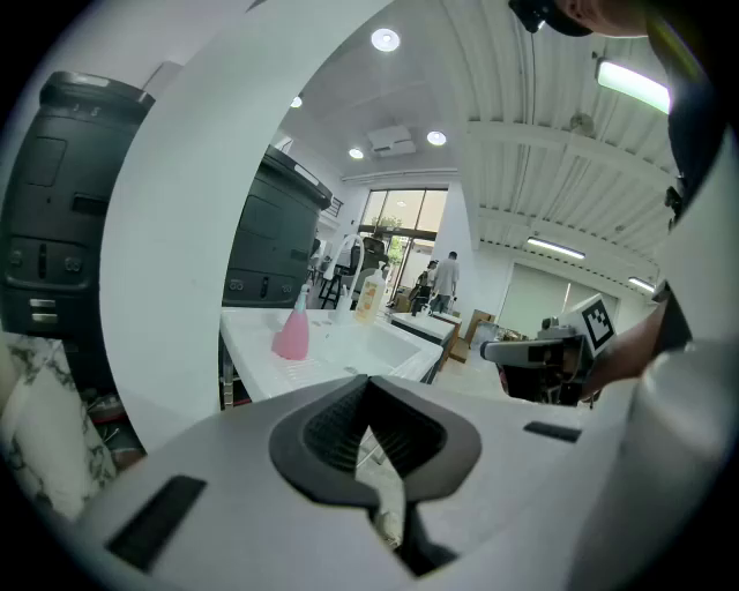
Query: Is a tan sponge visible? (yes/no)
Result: No.
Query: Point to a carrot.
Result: There isn't a carrot in this view.
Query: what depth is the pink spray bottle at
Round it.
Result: 0.4m.
